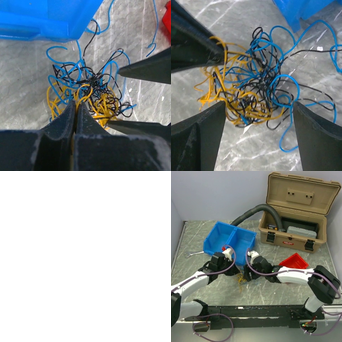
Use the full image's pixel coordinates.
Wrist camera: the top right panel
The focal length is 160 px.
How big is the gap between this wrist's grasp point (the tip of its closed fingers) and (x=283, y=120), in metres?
0.067

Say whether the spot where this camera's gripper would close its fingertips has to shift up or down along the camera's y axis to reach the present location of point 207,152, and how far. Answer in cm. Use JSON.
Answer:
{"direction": "down", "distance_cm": 2.6}

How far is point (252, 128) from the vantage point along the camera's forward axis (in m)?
0.218

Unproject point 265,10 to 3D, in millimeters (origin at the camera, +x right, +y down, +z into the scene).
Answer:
(13, -99, 203)

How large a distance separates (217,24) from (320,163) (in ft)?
0.734

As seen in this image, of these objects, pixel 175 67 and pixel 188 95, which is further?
pixel 188 95

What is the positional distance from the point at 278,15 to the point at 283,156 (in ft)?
0.607

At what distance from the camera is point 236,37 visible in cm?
22.2

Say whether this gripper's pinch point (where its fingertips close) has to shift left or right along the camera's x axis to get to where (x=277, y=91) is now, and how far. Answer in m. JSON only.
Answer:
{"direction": "right", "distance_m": 0.026}

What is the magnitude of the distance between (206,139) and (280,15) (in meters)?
0.169

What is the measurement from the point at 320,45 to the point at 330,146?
0.146 meters

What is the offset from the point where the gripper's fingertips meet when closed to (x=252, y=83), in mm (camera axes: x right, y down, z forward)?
(-8, -20, 43)

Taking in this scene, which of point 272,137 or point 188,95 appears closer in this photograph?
point 272,137

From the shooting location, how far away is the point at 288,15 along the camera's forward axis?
13.1 centimetres

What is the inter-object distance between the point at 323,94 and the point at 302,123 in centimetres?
8.8

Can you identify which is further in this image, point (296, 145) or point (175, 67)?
point (296, 145)

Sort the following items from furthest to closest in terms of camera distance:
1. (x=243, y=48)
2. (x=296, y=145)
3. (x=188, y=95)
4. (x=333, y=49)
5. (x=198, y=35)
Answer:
(x=188, y=95) > (x=243, y=48) > (x=296, y=145) > (x=333, y=49) > (x=198, y=35)

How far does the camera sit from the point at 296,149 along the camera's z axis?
0.642 ft

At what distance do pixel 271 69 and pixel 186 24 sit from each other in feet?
0.369

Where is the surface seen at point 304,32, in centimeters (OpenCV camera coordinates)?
(5.9, -6.5, 18.6)

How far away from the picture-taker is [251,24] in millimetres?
212

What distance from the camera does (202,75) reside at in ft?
0.809

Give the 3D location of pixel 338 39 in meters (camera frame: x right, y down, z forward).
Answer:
(0.095, -0.054, 0.172)

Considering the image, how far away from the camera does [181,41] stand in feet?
0.386

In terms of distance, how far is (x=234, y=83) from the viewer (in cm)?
21.6

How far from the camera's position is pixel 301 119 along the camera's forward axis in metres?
0.111

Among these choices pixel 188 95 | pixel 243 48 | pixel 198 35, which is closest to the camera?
pixel 198 35
